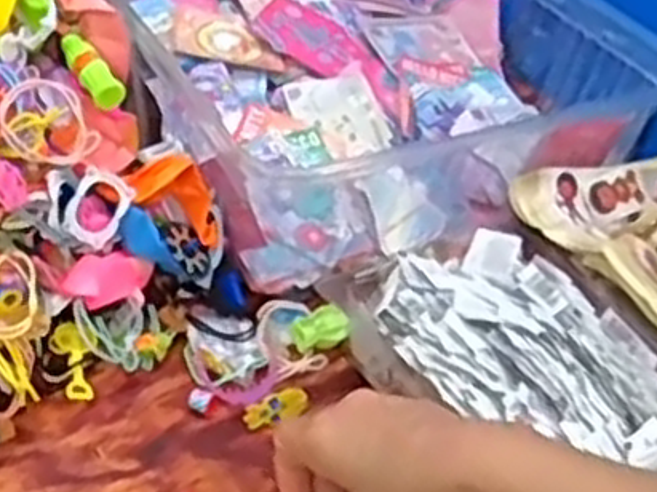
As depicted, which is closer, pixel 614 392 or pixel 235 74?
pixel 614 392

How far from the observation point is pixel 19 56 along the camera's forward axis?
0.623 m

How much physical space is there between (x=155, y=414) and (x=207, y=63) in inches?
11.14

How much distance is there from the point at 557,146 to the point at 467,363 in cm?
21.3

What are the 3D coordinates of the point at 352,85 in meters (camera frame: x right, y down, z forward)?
(0.016, -0.117, 0.799)

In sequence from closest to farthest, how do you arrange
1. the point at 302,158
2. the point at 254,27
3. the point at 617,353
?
1. the point at 617,353
2. the point at 302,158
3. the point at 254,27

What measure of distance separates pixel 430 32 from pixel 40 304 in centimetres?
41.6

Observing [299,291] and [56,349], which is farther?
[299,291]

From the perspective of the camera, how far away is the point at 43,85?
0.622 metres

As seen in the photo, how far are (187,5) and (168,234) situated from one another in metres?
0.254

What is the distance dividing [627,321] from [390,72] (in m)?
0.255

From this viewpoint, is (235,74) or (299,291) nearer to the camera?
(299,291)

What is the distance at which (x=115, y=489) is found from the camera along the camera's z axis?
57.8 cm

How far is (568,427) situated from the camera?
594 millimetres

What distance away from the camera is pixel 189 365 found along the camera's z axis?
64.1 centimetres

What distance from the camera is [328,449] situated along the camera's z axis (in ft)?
1.727

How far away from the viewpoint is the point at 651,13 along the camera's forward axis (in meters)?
0.779

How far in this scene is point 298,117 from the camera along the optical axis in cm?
76.7

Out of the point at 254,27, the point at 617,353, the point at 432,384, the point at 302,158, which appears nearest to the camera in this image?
the point at 432,384

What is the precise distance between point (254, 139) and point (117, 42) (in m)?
0.129

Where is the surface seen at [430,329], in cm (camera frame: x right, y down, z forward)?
(5.3, 4.5, 61.2)

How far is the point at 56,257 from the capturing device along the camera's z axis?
0.615 m

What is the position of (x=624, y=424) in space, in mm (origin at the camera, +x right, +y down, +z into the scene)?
(153, 94, 617)
